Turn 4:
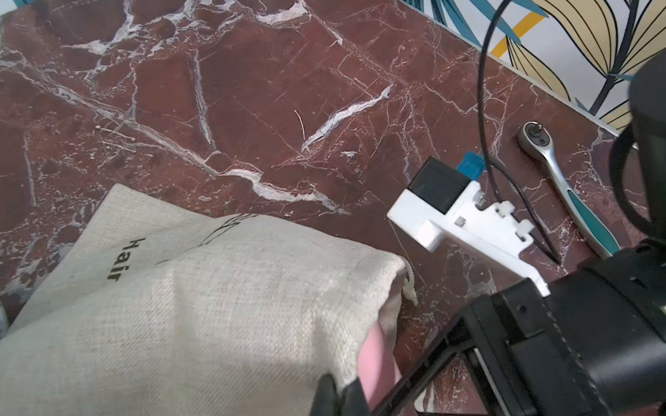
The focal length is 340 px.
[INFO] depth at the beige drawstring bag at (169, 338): 13.4 centimetres.
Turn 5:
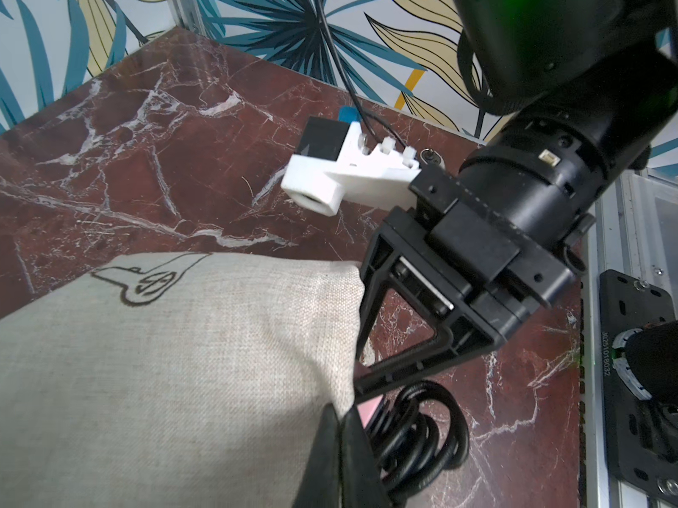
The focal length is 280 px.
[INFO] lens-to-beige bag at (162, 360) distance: 11.8 centimetres.
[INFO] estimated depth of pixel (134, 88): 41.7 centimetres.
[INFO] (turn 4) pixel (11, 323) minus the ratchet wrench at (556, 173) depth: -9.7 centimetres.
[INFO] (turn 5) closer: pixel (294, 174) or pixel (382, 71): Pixel (294, 174).
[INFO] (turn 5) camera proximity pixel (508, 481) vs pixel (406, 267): Pixel (406, 267).
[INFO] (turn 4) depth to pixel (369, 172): 31.7 centimetres.
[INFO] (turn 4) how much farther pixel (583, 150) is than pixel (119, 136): 5.6 centimetres.
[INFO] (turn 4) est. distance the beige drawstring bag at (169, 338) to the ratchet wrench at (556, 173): 35.6 centimetres.
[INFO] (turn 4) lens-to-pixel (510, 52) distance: 45.6 centimetres.
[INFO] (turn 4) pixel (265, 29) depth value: 37.9 centimetres.
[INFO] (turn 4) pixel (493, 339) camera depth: 14.8 centimetres.
